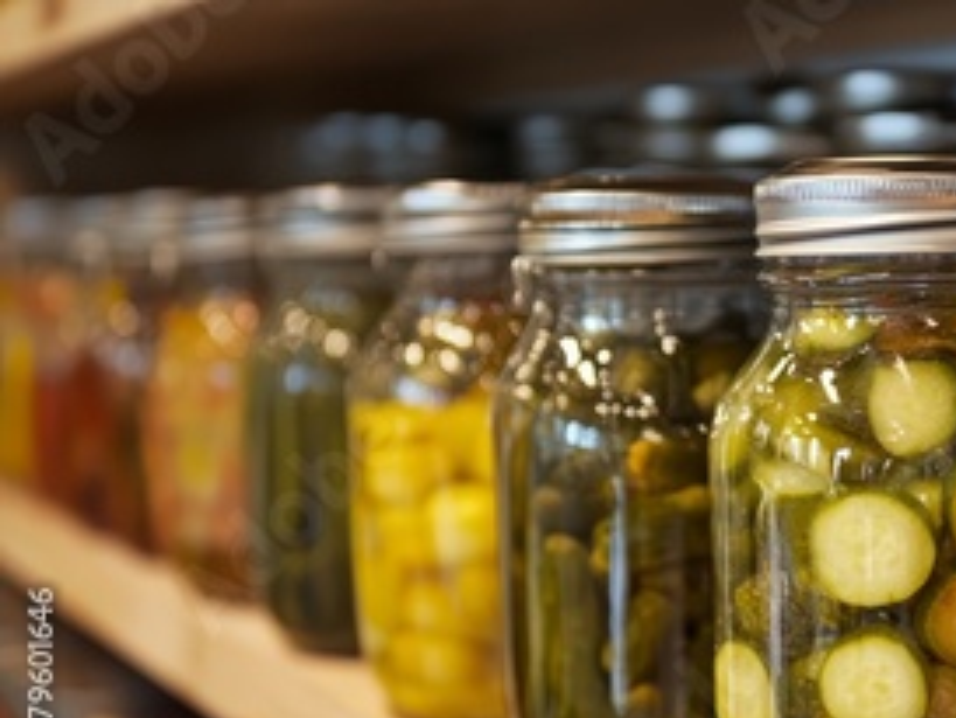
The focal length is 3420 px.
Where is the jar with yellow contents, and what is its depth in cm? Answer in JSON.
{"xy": [432, 457], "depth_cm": 112.0}
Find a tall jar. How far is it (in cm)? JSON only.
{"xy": [880, 530], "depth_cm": 82.5}
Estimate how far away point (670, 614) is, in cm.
96.4
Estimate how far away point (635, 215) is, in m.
0.96
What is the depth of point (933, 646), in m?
0.82
